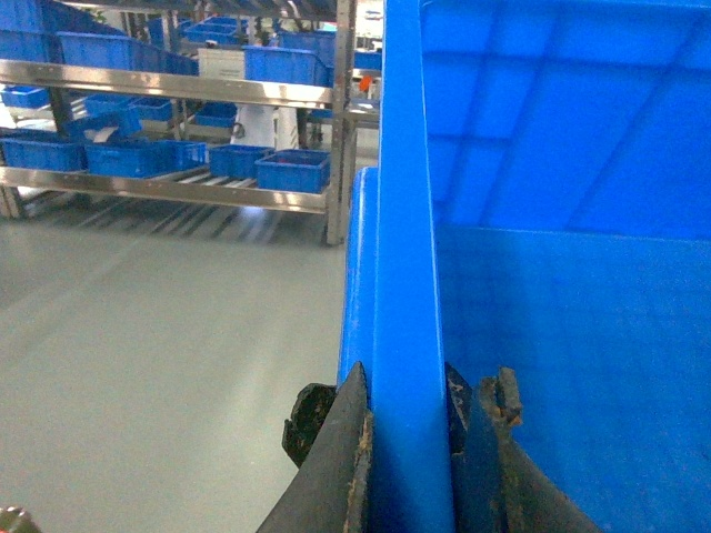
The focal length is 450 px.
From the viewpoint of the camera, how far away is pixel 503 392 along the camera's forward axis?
0.079 metres

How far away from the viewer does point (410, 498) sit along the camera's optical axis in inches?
3.00

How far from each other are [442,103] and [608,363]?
0.596 ft

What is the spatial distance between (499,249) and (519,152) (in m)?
0.069

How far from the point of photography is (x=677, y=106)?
0.752 ft

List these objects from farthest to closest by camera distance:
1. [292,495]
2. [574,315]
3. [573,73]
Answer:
1. [574,315]
2. [573,73]
3. [292,495]

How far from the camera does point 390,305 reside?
0.101m

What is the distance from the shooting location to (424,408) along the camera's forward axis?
0.087 metres

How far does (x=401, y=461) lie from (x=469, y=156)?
0.225 metres

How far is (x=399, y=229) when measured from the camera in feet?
0.374

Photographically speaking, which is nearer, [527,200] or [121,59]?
[527,200]

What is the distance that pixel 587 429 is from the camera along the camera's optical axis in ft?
0.805

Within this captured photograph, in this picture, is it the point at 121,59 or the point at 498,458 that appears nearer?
the point at 498,458

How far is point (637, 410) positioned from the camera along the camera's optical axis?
0.255m

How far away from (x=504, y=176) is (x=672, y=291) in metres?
0.141

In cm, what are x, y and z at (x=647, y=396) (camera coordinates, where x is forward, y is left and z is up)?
(26.0, -16.3, -7.1)

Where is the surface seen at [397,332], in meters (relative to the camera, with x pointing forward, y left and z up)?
(0.097, -0.007, -0.012)

